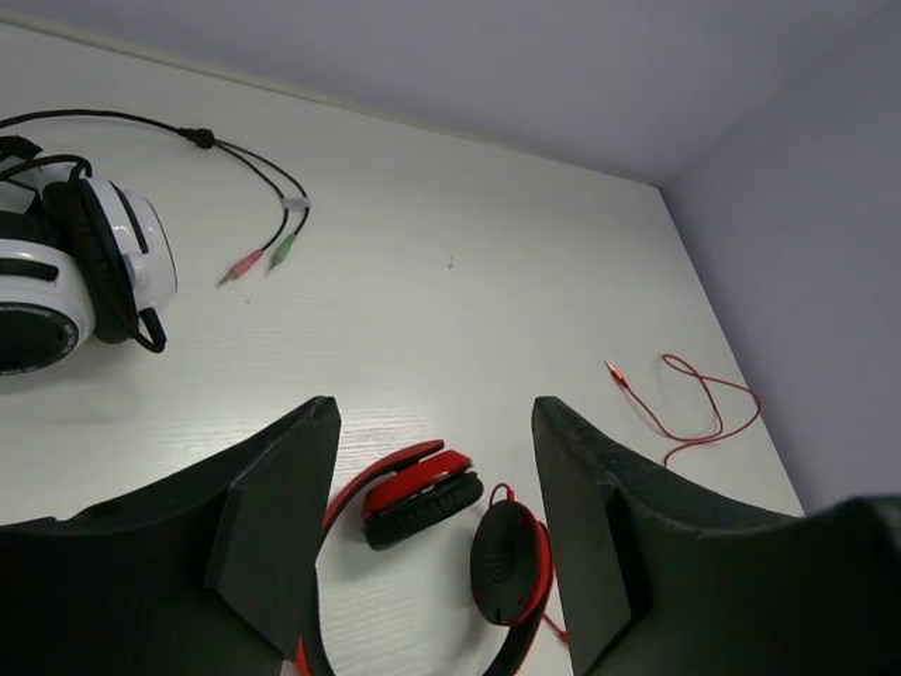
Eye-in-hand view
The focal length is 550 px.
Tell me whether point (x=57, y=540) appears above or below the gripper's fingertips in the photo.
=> In the photo, point (x=57, y=540) is below the gripper's fingertips.
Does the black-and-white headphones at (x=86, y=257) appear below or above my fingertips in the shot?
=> In the shot, the black-and-white headphones at (x=86, y=257) is above the fingertips.
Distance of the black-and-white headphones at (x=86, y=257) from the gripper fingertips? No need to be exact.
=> I estimate 0.25 m.
